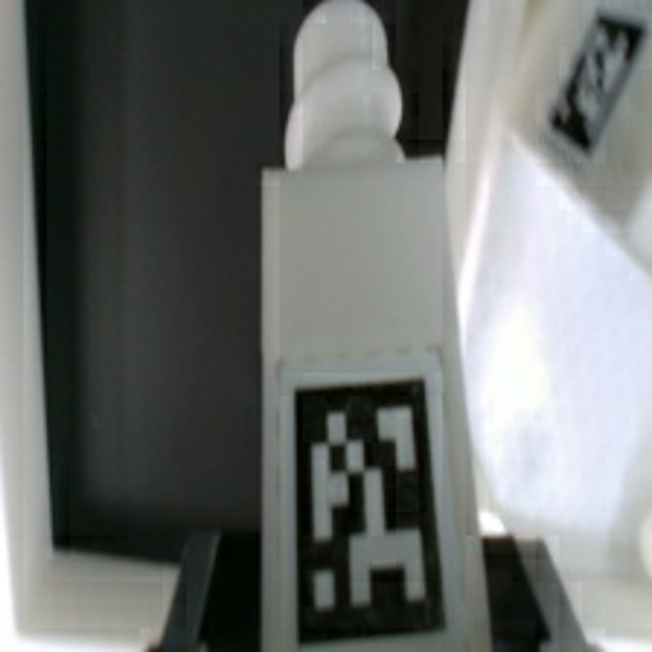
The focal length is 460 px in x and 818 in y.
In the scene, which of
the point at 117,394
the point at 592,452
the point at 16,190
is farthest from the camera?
the point at 592,452

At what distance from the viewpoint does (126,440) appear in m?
0.202

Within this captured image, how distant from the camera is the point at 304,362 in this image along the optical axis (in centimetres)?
7.0

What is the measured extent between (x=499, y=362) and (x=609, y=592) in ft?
0.313

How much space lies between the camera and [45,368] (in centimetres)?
19.2

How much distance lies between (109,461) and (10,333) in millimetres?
49

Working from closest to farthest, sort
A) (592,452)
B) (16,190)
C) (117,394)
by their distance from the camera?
(16,190) < (117,394) < (592,452)

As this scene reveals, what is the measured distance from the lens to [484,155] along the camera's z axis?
0.183 m

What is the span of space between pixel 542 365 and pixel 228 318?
139 mm

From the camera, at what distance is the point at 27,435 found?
18.9 centimetres

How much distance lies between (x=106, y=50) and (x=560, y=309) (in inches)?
7.51

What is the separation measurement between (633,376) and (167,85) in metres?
0.211

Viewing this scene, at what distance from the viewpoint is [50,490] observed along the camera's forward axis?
8.03 inches

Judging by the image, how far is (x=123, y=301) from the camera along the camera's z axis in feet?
0.614

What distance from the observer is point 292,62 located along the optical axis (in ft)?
0.563

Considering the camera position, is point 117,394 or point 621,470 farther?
point 621,470

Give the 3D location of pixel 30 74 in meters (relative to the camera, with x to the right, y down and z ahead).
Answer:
(-0.108, -0.050, 0.166)

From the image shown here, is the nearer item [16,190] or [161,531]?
[16,190]

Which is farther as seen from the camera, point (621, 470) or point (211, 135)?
point (621, 470)

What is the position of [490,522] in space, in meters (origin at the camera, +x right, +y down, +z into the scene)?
(0.078, 0.055, 0.224)

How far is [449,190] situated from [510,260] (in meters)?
0.033

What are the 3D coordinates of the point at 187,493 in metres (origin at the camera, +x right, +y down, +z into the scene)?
(-0.065, 0.044, 0.210)

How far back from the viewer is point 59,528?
208 millimetres
